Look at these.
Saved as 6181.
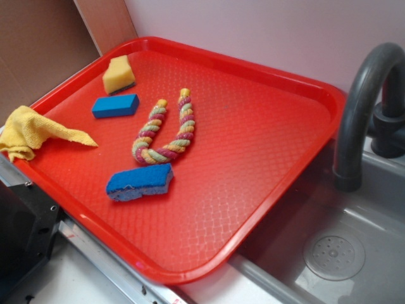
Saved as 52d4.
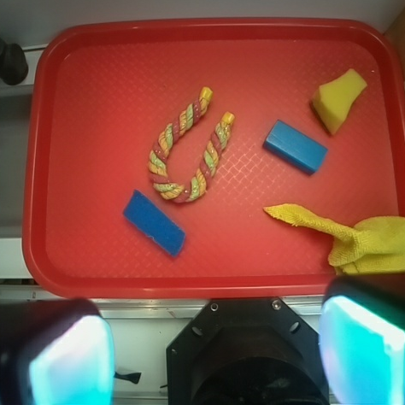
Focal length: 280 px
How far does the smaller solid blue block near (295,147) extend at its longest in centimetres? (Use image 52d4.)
6.0
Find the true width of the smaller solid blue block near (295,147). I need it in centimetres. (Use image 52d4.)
3.2
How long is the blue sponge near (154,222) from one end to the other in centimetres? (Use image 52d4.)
6.6
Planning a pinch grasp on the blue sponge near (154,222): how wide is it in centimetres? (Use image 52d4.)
2.8
